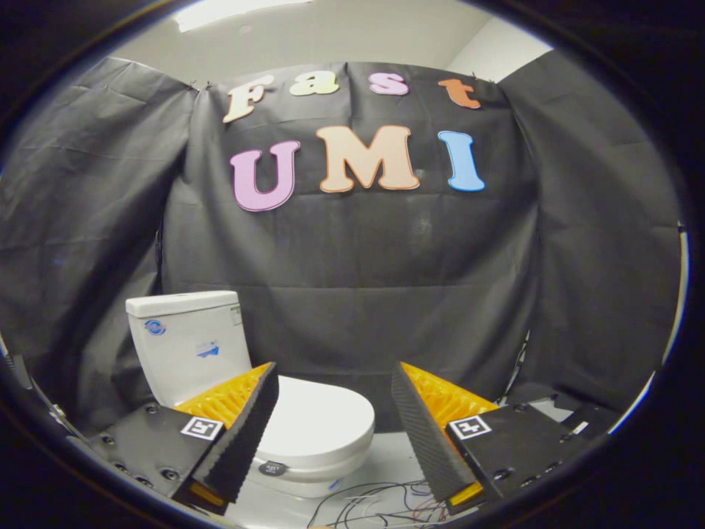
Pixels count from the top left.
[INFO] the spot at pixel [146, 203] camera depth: 26.2 inches
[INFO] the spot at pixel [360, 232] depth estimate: 30.8 inches
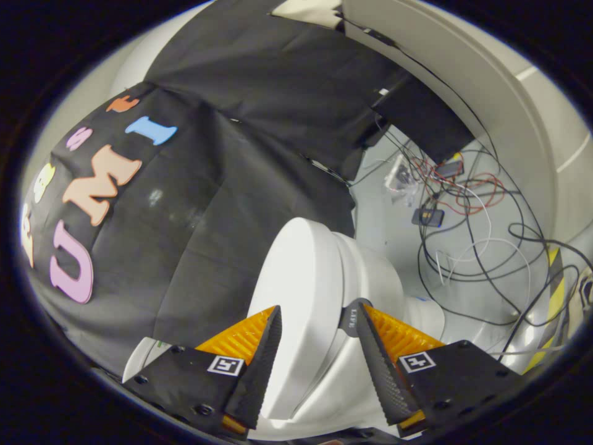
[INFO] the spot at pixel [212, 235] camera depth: 27.5 inches
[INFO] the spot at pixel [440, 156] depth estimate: 19.4 inches
